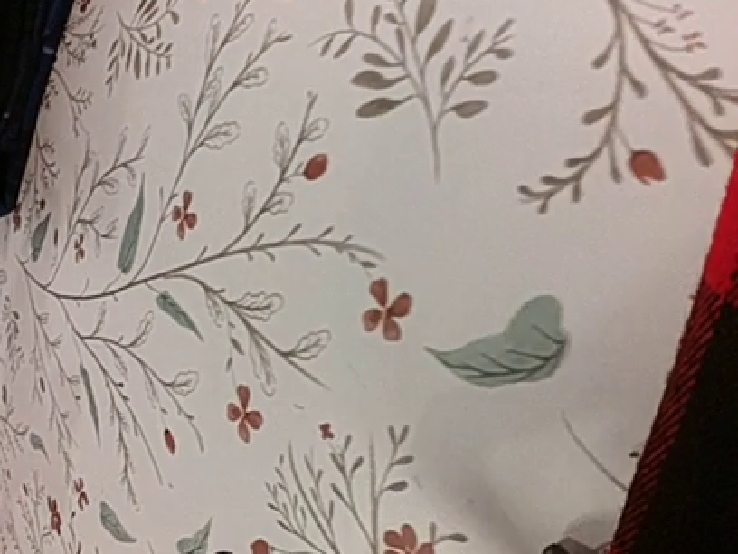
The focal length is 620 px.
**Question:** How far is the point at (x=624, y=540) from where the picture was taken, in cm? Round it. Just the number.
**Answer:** 8

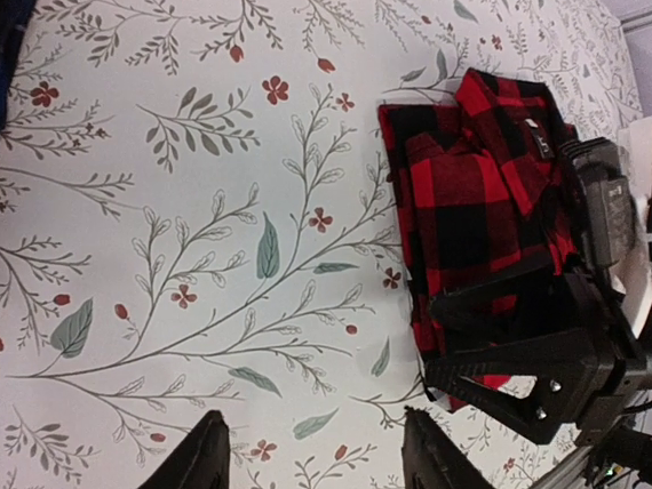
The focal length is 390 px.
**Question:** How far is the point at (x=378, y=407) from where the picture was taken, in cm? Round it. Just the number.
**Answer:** 24

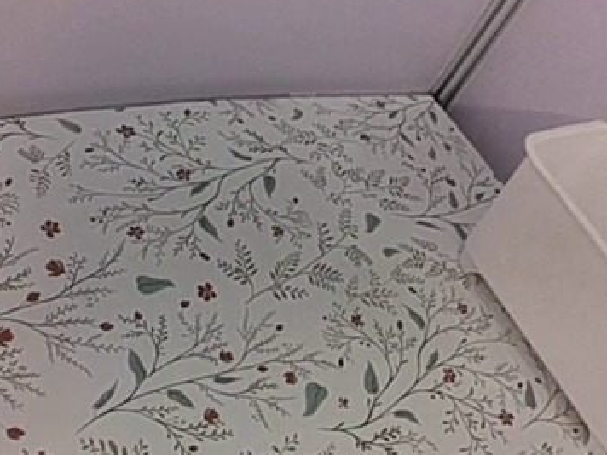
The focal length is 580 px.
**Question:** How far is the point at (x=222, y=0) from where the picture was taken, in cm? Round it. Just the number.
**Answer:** 55

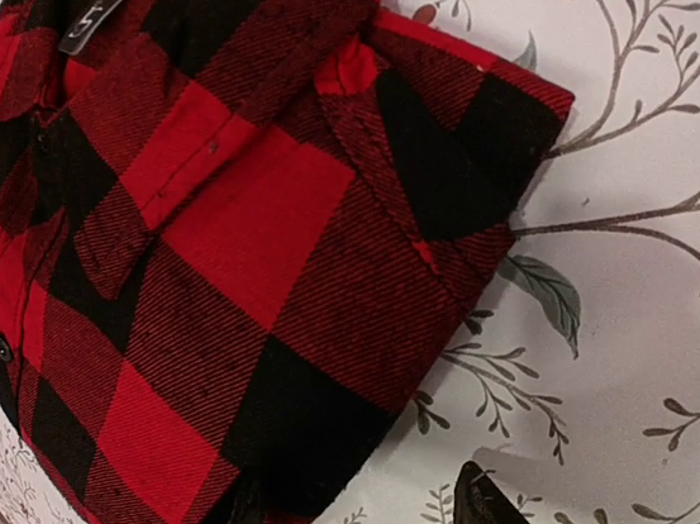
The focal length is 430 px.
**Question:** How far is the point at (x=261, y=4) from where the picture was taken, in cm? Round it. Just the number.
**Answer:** 8

